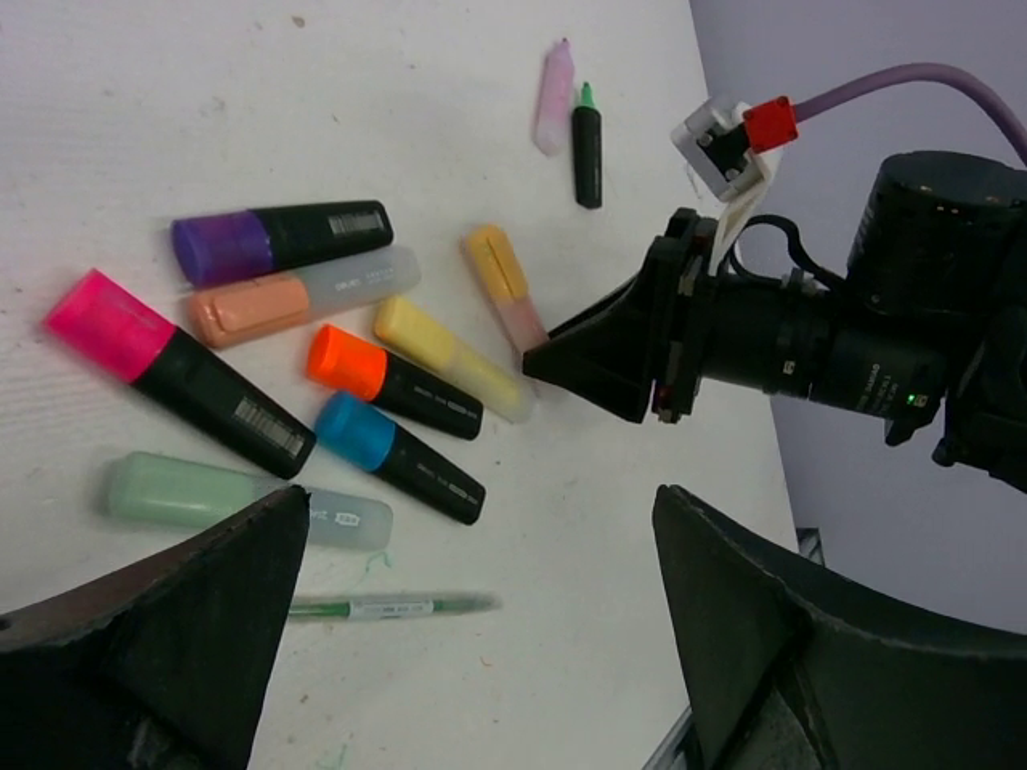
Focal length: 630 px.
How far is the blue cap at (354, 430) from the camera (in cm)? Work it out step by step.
Actual size ~ 3.6 cm
Edge pixels: (321, 410), (389, 451)
Size in pixels = sqrt((389 - 321)**2 + (451 - 410)**2) = 79 px
Distance = focal length * actual size / size in pixels = 630 * 3.6 / 79 = 28.7 cm
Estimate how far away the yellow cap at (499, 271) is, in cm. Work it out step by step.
Actual size ~ 4.4 cm
Edge pixels: (478, 230), (513, 299)
Size in pixels = sqrt((513 - 478)**2 + (299 - 230)**2) = 77 px
Distance = focal length * actual size / size in pixels = 630 * 4.4 / 77 = 36.0 cm
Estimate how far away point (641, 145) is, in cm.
55.9
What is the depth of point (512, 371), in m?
0.39
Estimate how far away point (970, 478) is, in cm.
66.8
